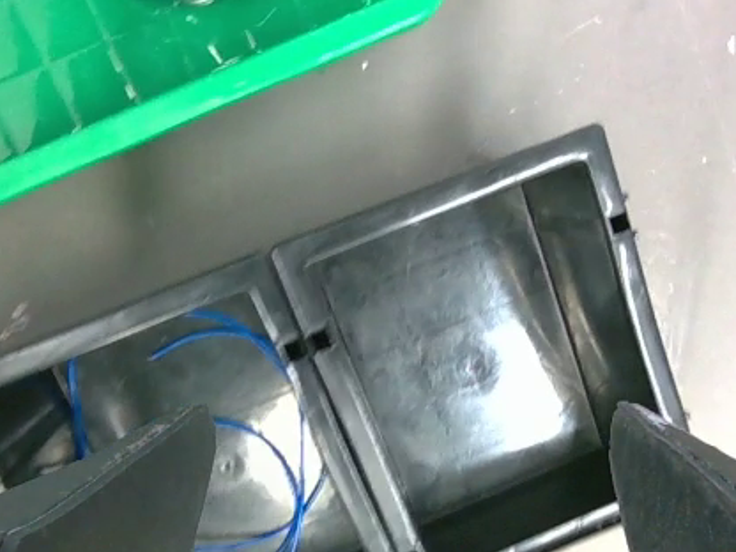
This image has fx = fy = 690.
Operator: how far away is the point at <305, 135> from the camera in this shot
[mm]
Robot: roughly 303 mm
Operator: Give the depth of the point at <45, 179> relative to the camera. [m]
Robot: roughly 0.235 m
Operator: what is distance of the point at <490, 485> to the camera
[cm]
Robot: roughly 33.0 cm
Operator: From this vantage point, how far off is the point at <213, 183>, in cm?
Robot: roughly 30.2 cm
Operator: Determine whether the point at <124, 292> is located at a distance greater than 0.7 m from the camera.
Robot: nope
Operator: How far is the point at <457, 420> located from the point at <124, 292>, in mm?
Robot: roughly 161 mm
